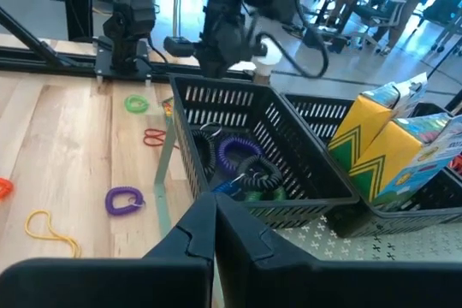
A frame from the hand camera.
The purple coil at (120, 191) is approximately 52 mm in width.
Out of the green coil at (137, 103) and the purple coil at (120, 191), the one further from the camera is the green coil.
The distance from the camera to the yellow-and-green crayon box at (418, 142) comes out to 168 mm.
